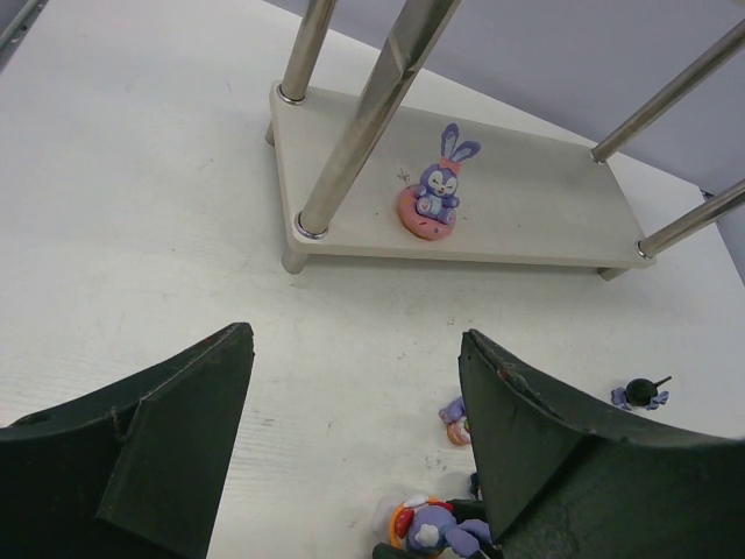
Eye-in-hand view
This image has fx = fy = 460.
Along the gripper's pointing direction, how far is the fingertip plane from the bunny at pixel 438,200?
about 0.256 m
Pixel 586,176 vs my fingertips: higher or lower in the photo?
higher
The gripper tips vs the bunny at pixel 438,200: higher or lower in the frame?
lower
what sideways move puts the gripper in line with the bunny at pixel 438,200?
right by 0.066 m
